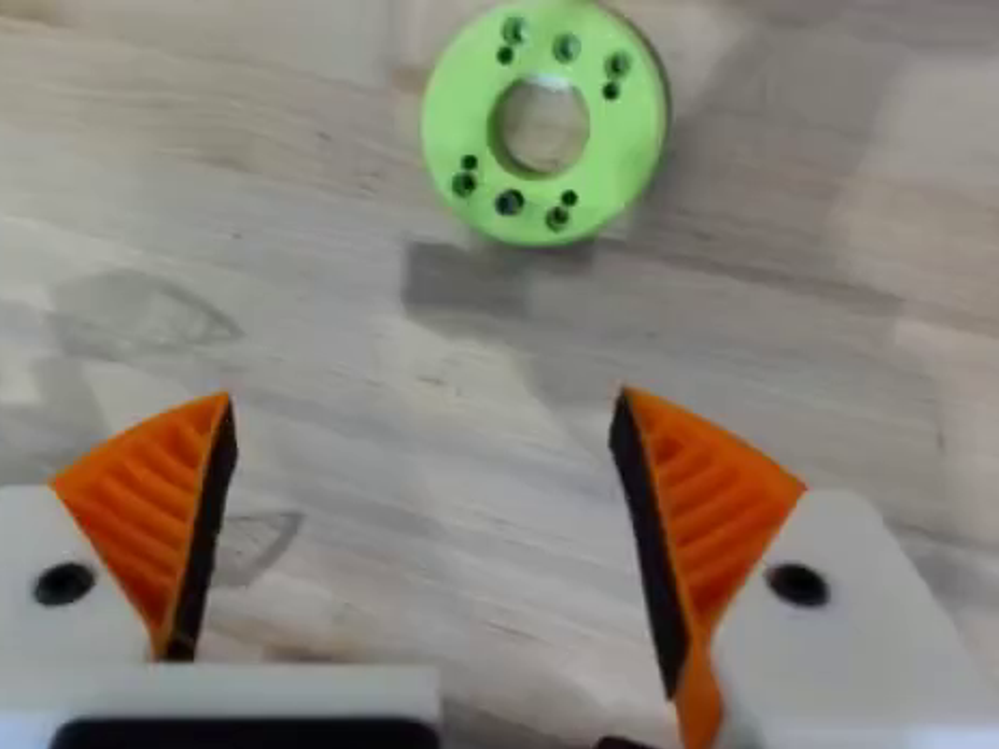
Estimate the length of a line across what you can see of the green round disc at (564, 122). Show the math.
Real span ≈ 9.0 cm
Endpoints: (423, 122), (668, 122)
Span in the image = 668 − 423 = 245 px
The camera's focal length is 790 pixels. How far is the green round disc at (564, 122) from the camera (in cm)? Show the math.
Distance from the camera = focal length × real span / span in the image = 790 × 9.0 / 245 = 29.0 cm
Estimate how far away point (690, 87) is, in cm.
29.1
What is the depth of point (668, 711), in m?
0.390
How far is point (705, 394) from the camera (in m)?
0.328
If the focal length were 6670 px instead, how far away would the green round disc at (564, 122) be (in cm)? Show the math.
Distance from the camera = focal length × real span / span in the image = 6670 × 9.0 / 245 = 245.0 cm
